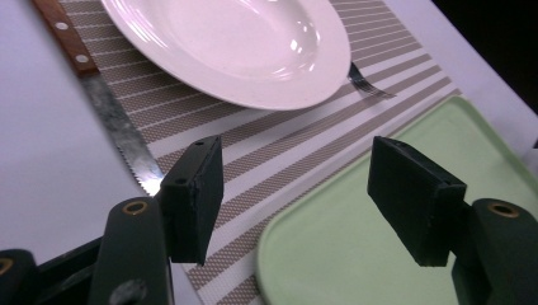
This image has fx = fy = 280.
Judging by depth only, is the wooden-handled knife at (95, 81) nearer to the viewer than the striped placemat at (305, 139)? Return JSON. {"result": true}
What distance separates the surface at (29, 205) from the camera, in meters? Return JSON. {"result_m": 0.138}
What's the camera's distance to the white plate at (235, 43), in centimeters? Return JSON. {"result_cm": 24.1}
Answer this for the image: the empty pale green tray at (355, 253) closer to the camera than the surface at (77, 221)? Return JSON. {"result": false}
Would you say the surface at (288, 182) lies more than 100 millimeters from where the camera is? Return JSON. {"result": true}
